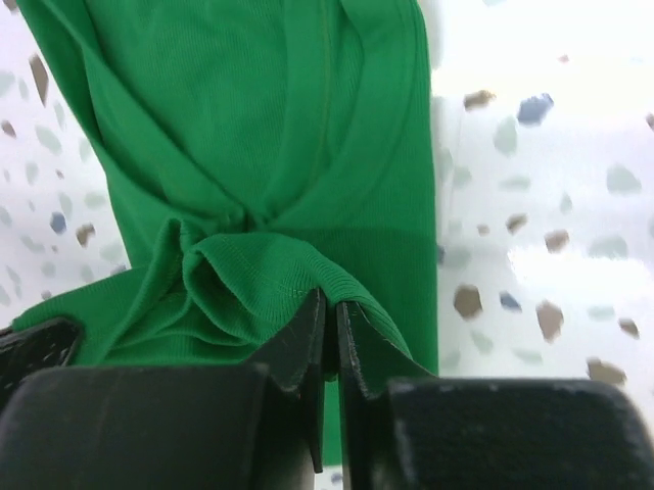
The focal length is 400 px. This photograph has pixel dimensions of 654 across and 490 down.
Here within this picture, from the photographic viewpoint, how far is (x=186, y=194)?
0.724 feet

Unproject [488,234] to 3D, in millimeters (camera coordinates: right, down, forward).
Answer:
(76, -8, 198)

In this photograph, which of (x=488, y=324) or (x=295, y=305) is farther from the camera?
(x=488, y=324)

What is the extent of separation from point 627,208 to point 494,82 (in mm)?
83

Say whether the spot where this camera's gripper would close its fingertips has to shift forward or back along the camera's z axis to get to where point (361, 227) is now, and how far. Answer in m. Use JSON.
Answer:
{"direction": "forward", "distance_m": 0.051}

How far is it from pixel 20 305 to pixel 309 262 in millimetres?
281

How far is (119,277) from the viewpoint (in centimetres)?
18.0

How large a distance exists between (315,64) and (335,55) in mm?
10

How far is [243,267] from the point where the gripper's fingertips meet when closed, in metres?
0.04

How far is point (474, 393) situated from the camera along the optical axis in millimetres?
32

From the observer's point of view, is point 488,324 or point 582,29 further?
point 488,324

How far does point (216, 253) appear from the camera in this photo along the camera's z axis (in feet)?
0.53

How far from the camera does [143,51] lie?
20.9 centimetres

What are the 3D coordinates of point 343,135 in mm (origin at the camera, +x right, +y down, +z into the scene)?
(4, -55, 192)

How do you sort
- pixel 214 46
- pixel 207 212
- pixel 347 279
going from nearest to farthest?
1. pixel 347 279
2. pixel 214 46
3. pixel 207 212

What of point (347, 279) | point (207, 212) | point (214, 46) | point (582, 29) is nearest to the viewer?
point (347, 279)

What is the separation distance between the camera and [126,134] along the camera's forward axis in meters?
0.22

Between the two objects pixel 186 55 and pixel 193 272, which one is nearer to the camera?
pixel 193 272

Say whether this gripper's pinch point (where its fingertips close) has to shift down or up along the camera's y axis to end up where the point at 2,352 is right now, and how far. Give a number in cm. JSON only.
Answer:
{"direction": "down", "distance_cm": 2.0}

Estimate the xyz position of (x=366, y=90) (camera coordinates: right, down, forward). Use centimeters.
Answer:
(1.4, -7.3, 18.1)

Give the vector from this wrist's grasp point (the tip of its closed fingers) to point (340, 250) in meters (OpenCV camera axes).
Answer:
(0.004, -0.018, 0.055)

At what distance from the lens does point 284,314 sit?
0.486 feet

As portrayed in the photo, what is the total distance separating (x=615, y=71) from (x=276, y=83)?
149mm

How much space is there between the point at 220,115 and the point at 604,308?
21.6 cm

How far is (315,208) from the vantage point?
0.20 metres

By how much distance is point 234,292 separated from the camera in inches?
6.14
